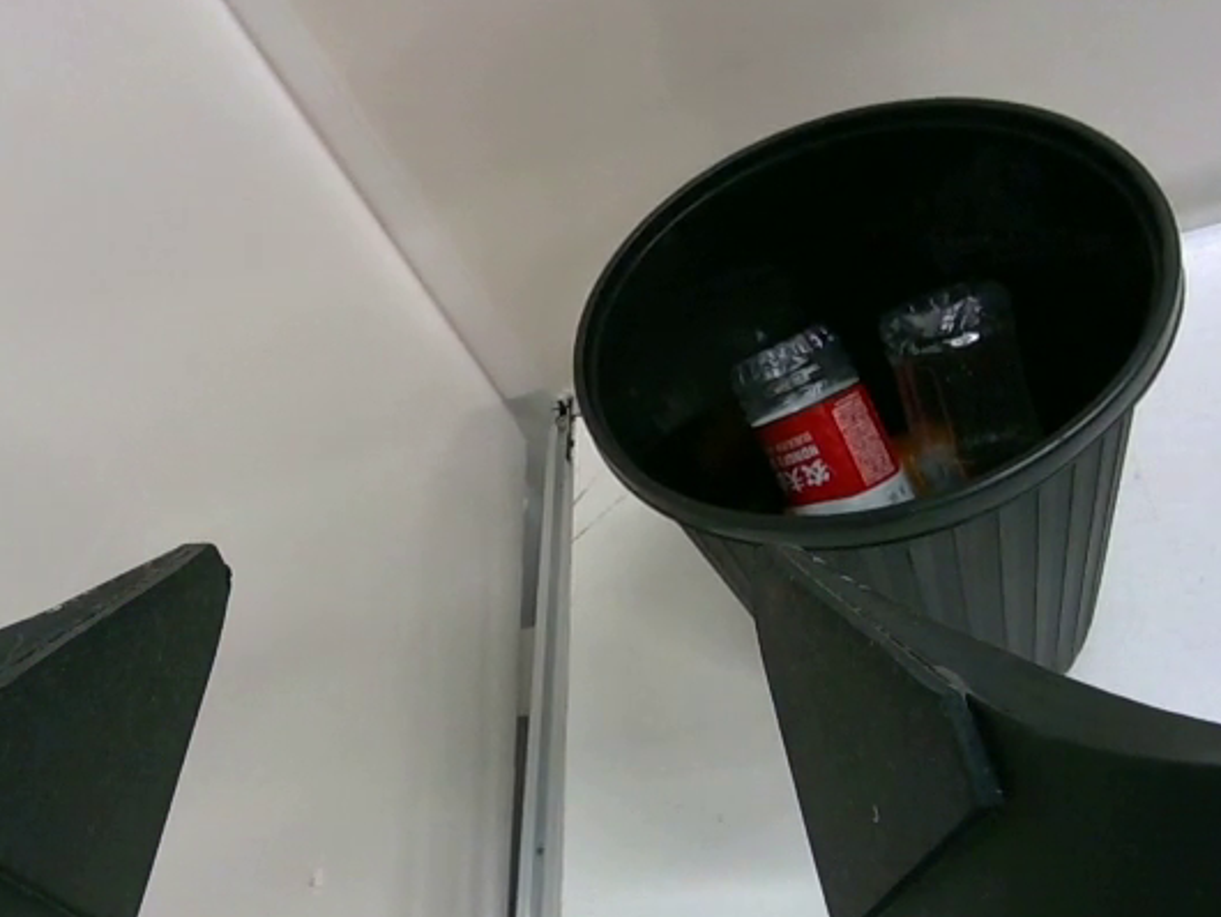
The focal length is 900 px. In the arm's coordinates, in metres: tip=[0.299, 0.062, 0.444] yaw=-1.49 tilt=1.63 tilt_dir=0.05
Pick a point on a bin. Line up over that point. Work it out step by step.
Bin: pixel (1049, 558)
Going straight down, the gripper lands: below the image
Error right in the image ≈ 0.116 m
Error up in the image ≈ 0.131 m
Image right, in the arm's axes = (cos(yaw), sin(yaw)) = (cos(-1.49), sin(-1.49)) = (0.081, -0.997)
Image up, in the arm's axes = (-sin(yaw), cos(yaw)) = (0.997, 0.081)
Move = error right × image right + error up × image up = 0.116 × (0.081, -0.997) + 0.131 × (0.997, 0.081) = (0.140, -0.105) m
Goal = tip + move = (0.299, 0.062) + (0.140, -0.105) = (0.439, -0.043) m
Distance to move = √(0.140² + (-0.105)²) = 0.175 m
Lined up to begin with (within 0.02 m)? 0.175 ≥ 0.02, so no
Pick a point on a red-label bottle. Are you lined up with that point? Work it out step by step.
Red-label bottle: pixel (830, 438)
Going straight down, the gripper lands: below the image
Error right in the image ≈ 0.048 m
Error up in the image ≈ 0.244 m
Image right, in the arm's axes = (cos(yaw), sin(yaw)) = (cos(-1.49), sin(-1.49)) = (0.081, -0.997)
Image up, in the arm's axes = (-sin(yaw), cos(yaw)) = (0.997, 0.081)
Move = error right × image right + error up × image up = 0.048 × (0.081, -0.997) + 0.244 × (0.997, 0.081) = (0.247, -0.028) m
Goal = tip + move = (0.299, 0.062) + (0.247, -0.028) = (0.546, 0.034) m
Distance to move = √(0.247² + (-0.028)²) = 0.249 m
Lined up (within 0.02 m)? 0.249 ≥ 0.02, so no
